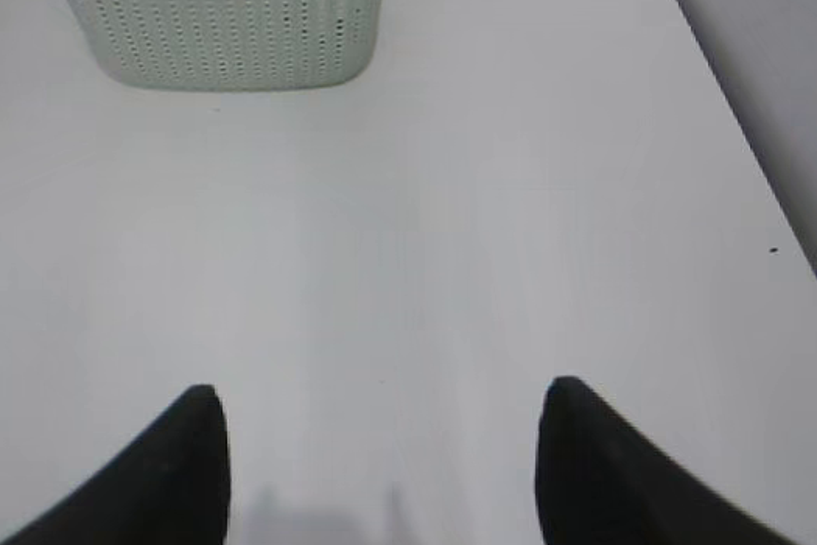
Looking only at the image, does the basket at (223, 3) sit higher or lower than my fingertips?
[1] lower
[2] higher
2
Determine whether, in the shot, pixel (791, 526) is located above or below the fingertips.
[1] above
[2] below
2
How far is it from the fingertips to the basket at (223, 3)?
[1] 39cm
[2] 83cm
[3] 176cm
1
